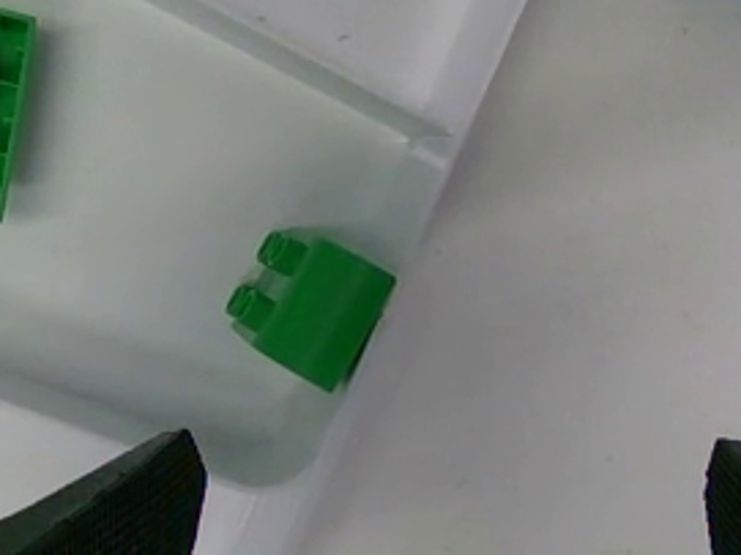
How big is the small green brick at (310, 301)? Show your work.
Actual span ≈ 3.2 cm
Edge pixels: (277, 360), (342, 247)
Span in the image = √((342 − 277)² + (360 − 247)²) = 130 px
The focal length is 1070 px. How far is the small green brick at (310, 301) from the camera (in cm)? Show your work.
Depth = focal length × actual span / span in the image = 1070 × 3.2 / 130 = 26.3 cm
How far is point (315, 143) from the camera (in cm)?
29.1
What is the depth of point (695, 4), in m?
0.334
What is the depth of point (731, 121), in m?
0.346
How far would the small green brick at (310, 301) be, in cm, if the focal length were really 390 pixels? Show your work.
Depth = focal length × actual span / span in the image = 390 × 3.2 / 130 = 9.6 cm
